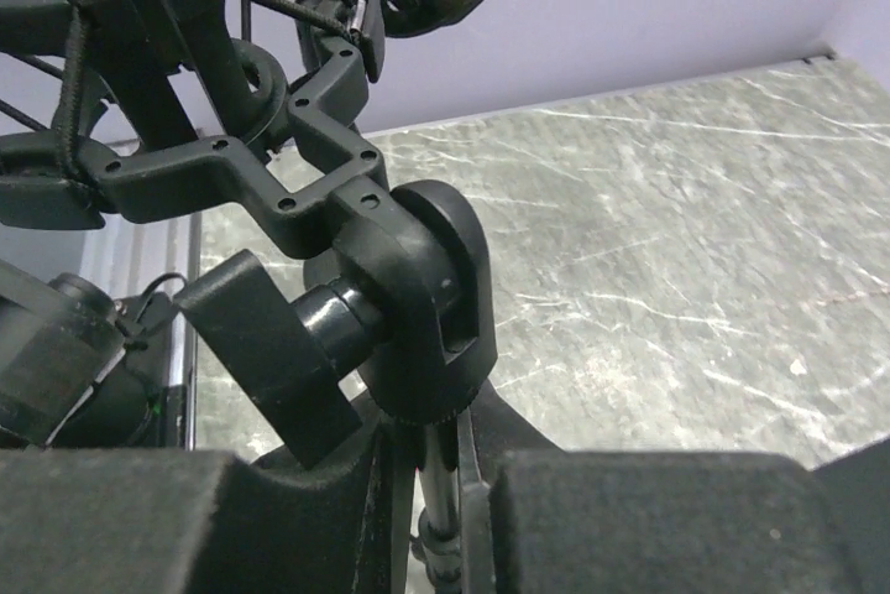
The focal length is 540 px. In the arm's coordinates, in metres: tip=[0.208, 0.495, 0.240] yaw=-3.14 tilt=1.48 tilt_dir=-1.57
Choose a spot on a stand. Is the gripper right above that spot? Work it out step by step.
Stand: at (417, 322)
Spot straight below the gripper: (436, 362)
Error right in the picture ≈ 0.000 m
Error up in the picture ≈ -0.023 m (measured parallel to the ground, though from here the point appears above the landing spot)
Picture right, in the arm's axes = (cos(yaw), sin(yaw)) = (cos(-3.14), sin(-3.14)) = (-1.000, -0.002)
Picture up, in the arm's axes = (-sin(yaw), cos(yaw)) = (0.002, -1.000)
Move = error right × picture right + error up × picture up = 0.000 × (-1.000, -0.002) + (-0.023) × (0.002, -1.000) = (0.000, 0.023) m
Target = tip + move = (0.208, 0.495) + (0.000, 0.023) = (0.208, 0.518) m
Length of the move = √(0.000² + 0.023²) = 0.023 m
Lined up (within 0.02 m)? 0.023 ≥ 0.02, so no
